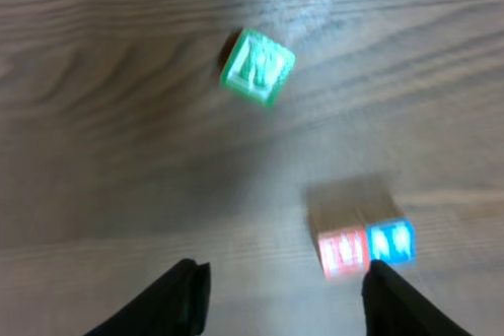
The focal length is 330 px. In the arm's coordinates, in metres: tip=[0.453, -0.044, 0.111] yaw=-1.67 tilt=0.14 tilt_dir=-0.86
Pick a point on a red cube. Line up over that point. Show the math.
Red cube: pixel (343, 252)
Going straight down, the gripper lands at: (255, 150)
Error right in the picture ~ 0.052 m
Error up in the picture ~ -0.058 m
Picture right, in the arm's axes = (cos(yaw), sin(yaw)) = (cos(-1.67), sin(-1.67)) = (-0.099, -0.995)
Picture up, in the arm's axes = (-sin(yaw), cos(yaw)) = (0.995, -0.099)
Move = error right * picture right + error up * picture up = 0.052 * (-0.099, -0.995) + (-0.058) * (0.995, -0.099) = (-0.063, -0.046) m
Goal = tip + move = (0.453, -0.044) + (-0.063, -0.046) = (0.390, -0.090) m
Distance to move = sqrt((-0.063)**2 + (-0.046)**2) = 0.078 m
Already lined up (within 0.02 m)? 0.078 >= 0.02, so no
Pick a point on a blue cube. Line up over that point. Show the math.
Blue cube: pixel (391, 240)
Going straight down, the gripper lands at: (255, 150)
Error right in the picture ~ 0.083 m
Error up in the picture ~ -0.052 m
Picture right, in the arm's axes = (cos(yaw), sin(yaw)) = (cos(-1.67), sin(-1.67)) = (-0.099, -0.995)
Picture up, in the arm's axes = (-sin(yaw), cos(yaw)) = (0.995, -0.099)
Move = error right * picture right + error up * picture up = 0.083 * (-0.099, -0.995) + (-0.052) * (0.995, -0.099) = (-0.060, -0.077) m
Goal = tip + move = (0.453, -0.044) + (-0.060, -0.077) = (0.393, -0.121) m
Distance to move = sqrt((-0.060)**2 + (-0.077)**2) = 0.098 m
Already lined up (within 0.02 m)? 0.098 >= 0.02, so no
